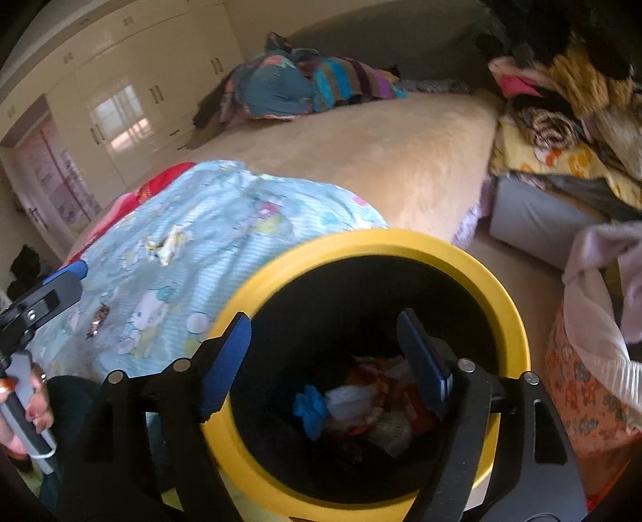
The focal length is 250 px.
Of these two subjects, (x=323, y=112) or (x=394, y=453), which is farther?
(x=323, y=112)

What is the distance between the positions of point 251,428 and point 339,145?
584 millimetres

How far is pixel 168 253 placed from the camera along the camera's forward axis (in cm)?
37.8

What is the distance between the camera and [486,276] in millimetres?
176

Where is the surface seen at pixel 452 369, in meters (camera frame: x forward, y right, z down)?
(0.072, 0.046, 0.040)

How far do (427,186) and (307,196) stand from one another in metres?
0.250

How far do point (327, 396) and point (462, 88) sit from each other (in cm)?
128.1

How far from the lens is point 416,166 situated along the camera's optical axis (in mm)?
438

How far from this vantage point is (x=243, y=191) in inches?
17.70

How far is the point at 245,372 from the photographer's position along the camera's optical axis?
0.221 meters

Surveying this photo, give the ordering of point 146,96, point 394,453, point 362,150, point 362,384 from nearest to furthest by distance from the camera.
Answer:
point 394,453 → point 362,384 → point 362,150 → point 146,96

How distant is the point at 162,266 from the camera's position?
368 mm

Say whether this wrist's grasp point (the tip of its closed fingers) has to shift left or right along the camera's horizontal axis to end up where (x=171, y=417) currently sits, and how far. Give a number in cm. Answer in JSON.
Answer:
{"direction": "left", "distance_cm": 4.3}

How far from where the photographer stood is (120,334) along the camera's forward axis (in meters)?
0.262

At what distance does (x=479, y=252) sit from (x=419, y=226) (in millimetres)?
467

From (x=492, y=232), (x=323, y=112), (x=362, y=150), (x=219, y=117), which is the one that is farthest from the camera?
(x=219, y=117)

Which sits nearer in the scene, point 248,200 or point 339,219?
point 339,219

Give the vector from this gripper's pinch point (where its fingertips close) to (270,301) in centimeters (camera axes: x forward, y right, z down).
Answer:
(12.4, -5.4, 1.1)

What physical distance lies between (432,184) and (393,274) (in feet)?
0.977

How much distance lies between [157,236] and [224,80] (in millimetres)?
1416

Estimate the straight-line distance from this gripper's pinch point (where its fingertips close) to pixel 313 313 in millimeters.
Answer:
167

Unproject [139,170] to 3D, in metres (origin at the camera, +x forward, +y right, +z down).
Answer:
(2.115, -2.055, -0.962)

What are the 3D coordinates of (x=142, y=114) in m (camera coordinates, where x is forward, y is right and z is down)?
(1.851, -1.962, -1.555)

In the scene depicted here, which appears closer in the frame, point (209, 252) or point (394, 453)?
point (394, 453)

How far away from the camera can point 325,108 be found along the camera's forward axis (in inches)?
36.91

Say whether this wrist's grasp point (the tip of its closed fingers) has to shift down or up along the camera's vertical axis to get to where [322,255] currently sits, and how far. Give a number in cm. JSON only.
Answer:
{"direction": "up", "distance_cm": 3.7}

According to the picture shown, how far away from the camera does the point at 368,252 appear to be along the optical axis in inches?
10.09
